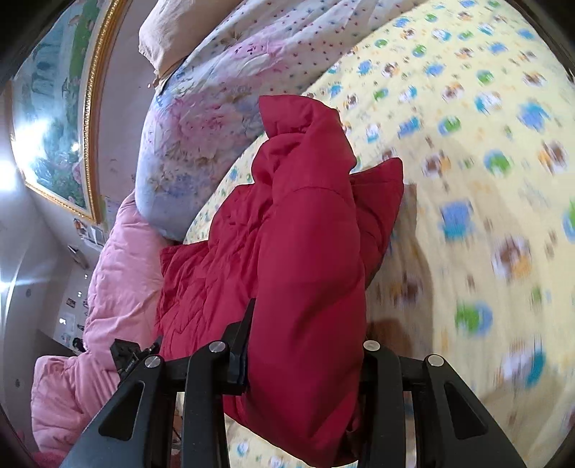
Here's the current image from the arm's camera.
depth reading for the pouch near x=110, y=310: Not in view
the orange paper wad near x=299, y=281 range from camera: Not found
camera-to-pink quilt near x=108, y=288 distance: 61.8 cm
